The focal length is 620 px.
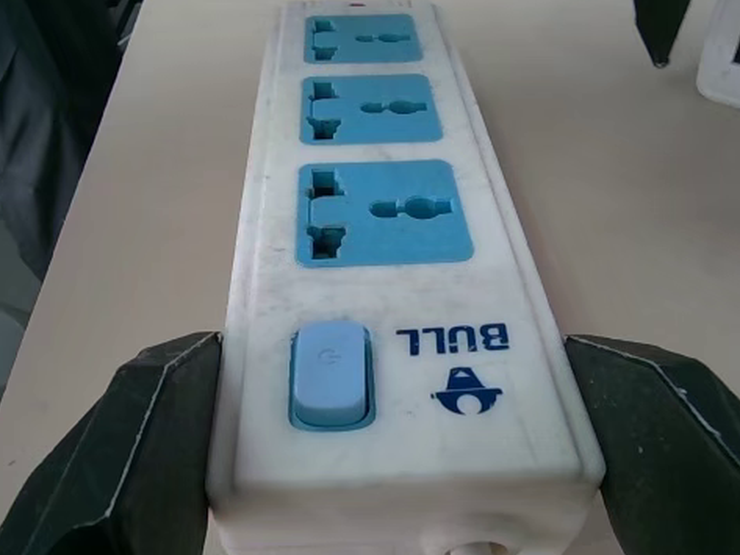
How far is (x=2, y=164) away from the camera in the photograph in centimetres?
72.8

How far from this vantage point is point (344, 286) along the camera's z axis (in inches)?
4.16

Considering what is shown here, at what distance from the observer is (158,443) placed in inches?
2.65

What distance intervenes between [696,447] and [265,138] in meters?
0.109

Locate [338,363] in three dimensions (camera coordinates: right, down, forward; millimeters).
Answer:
(-5, 13, 90)

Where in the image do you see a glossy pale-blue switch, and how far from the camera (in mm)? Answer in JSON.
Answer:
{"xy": [326, 374], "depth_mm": 89}

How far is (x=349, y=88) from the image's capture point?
0.522 ft

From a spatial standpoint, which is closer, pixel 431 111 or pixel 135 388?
pixel 135 388

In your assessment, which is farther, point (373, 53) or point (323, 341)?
point (373, 53)

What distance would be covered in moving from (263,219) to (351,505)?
0.198 ft

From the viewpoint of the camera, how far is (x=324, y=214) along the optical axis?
121mm

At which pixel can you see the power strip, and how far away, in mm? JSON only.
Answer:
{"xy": [401, 391], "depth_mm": 90}

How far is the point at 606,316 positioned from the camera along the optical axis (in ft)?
0.487

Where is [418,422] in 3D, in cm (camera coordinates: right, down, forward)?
(0.7, 2.0, 8.6)

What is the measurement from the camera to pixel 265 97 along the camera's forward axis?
0.516ft

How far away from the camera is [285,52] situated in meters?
0.175

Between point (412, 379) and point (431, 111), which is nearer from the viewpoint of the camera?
point (412, 379)

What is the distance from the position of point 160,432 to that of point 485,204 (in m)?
0.080

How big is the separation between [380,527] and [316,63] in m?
0.127
